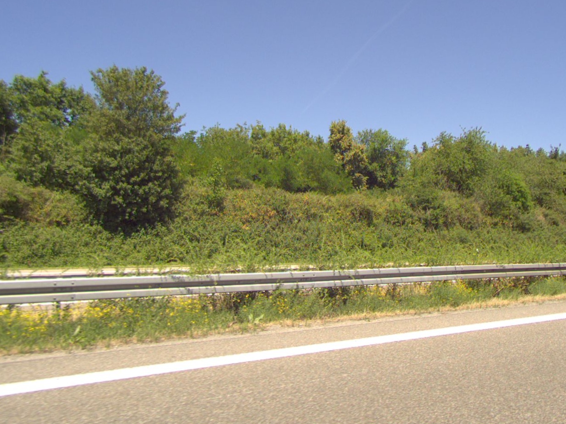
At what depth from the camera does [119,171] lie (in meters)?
28.1

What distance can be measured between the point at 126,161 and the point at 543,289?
23972 mm

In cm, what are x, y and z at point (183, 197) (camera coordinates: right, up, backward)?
(-713, 101, -3283)

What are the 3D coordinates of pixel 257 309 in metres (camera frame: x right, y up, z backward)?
(-0.42, -1.57, -7.57)

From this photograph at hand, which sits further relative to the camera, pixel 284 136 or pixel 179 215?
pixel 284 136

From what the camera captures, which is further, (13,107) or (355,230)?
(13,107)

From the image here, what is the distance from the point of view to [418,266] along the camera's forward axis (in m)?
9.70

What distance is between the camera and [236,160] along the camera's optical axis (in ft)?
132

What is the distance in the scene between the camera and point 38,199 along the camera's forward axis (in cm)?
2781

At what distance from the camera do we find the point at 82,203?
28.9 meters

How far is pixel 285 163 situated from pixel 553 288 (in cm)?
3035

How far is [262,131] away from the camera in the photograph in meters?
52.0

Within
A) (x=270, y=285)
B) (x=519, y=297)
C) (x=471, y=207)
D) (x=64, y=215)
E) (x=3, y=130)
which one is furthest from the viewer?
(x=471, y=207)

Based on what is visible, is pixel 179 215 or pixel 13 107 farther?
pixel 13 107

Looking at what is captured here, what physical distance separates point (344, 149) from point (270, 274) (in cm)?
4229

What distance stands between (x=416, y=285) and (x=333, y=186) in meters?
35.7

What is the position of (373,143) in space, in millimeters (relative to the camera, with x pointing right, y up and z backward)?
(11520, 8432, -57658)

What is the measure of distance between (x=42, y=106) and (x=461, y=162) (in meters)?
43.9

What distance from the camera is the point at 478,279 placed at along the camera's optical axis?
1080 centimetres

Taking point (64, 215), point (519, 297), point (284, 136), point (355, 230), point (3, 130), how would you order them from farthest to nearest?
point (284, 136) → point (3, 130) → point (355, 230) → point (64, 215) → point (519, 297)

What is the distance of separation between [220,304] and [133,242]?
21870 millimetres

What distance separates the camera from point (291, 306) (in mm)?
7805

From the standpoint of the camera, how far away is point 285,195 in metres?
35.2
